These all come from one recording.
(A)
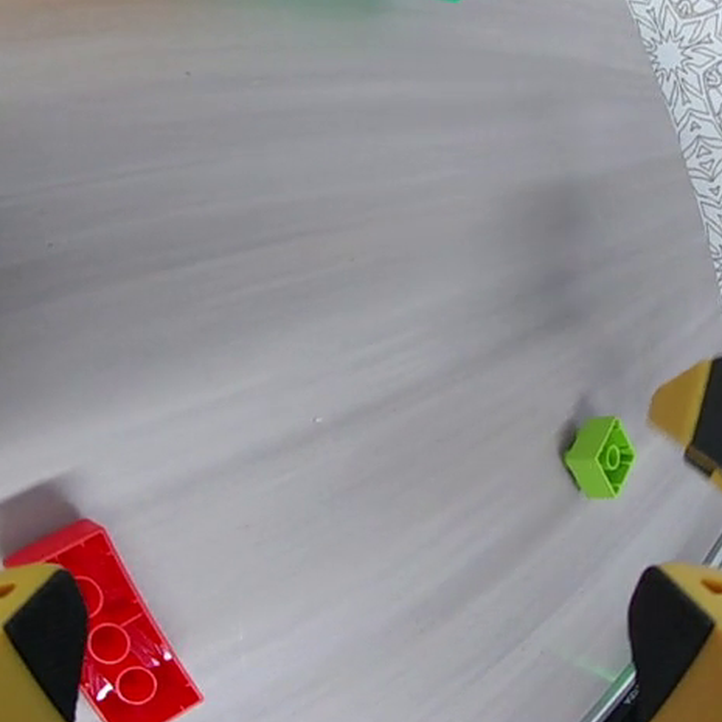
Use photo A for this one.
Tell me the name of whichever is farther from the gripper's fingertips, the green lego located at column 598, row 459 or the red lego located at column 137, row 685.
green lego
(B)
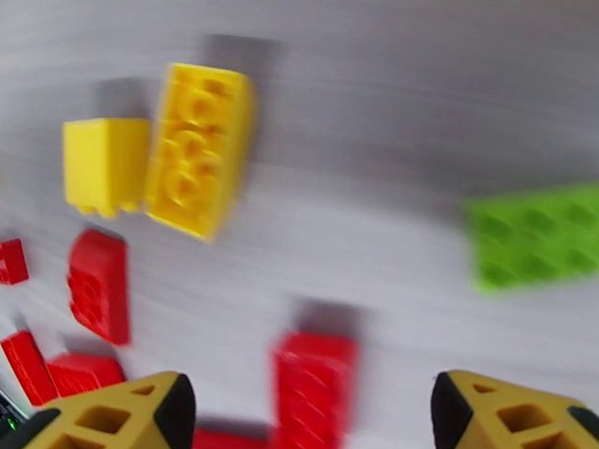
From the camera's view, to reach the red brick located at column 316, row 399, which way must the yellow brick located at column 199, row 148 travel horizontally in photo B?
right
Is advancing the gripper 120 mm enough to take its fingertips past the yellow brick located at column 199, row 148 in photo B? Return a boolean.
True
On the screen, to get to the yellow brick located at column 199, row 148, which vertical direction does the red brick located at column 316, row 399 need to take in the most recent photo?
up
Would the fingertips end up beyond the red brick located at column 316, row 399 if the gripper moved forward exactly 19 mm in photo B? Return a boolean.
False
